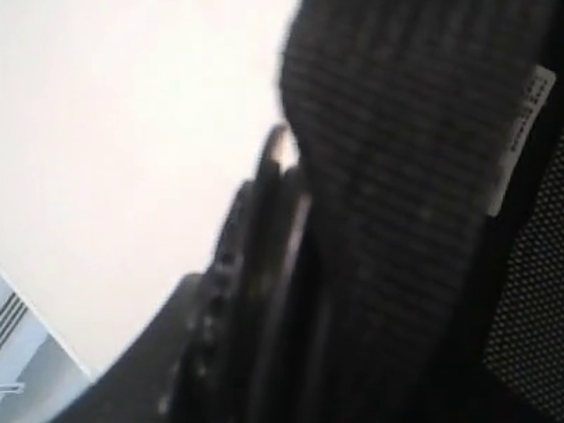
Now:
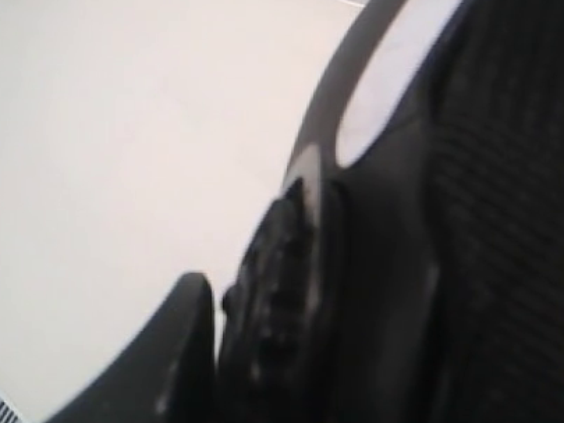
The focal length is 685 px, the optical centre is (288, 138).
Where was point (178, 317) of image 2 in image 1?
on the gripper
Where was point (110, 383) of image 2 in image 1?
on the gripper
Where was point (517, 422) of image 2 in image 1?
on the gripper
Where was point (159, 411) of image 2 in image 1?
on the gripper
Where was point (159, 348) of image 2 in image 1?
on the gripper
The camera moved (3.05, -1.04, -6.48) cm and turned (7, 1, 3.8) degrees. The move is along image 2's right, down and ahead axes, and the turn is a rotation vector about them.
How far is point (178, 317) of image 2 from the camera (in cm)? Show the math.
In image 1: it moves with the camera, so can't triangulate
Depth ≈ 9.9 cm
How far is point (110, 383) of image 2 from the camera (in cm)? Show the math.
In image 1: it moves with the camera, so can't triangulate
Depth ≈ 8.3 cm
